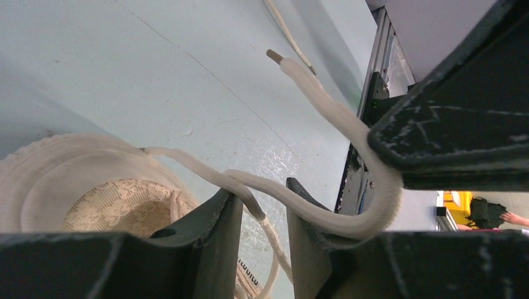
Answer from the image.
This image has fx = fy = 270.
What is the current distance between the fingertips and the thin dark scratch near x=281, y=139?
6.9 in
